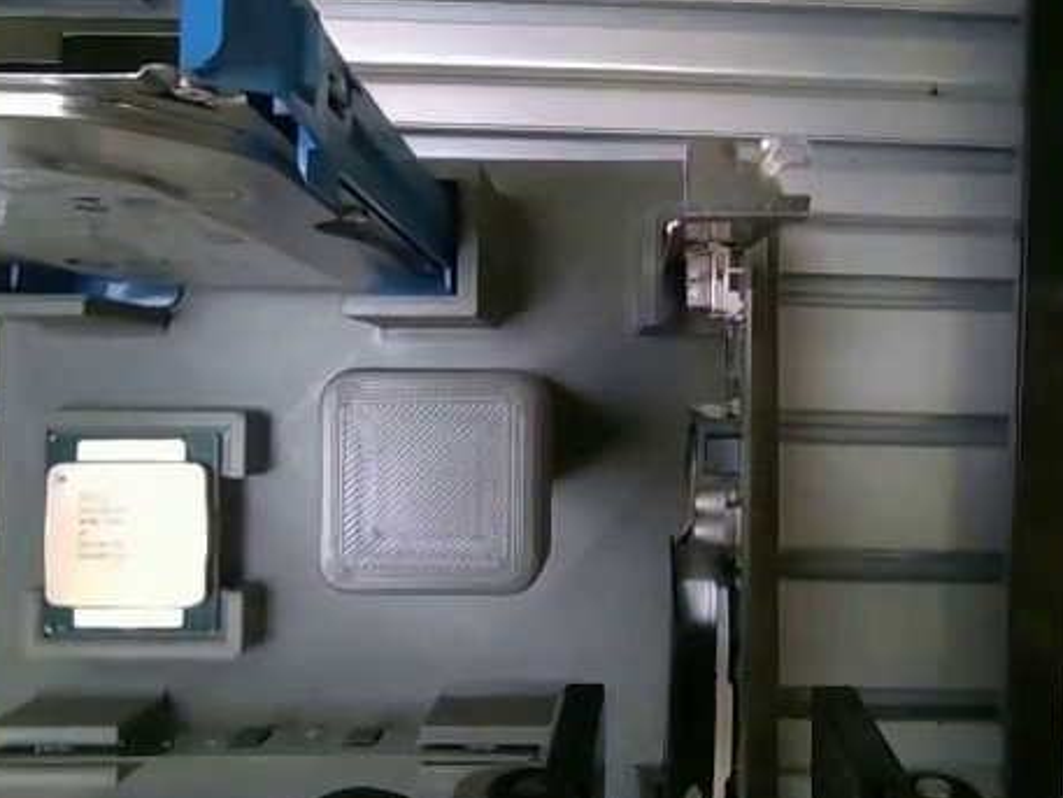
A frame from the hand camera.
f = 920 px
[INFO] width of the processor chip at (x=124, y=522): 4.1 centimeters.
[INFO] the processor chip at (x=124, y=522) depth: 23.1 centimeters.
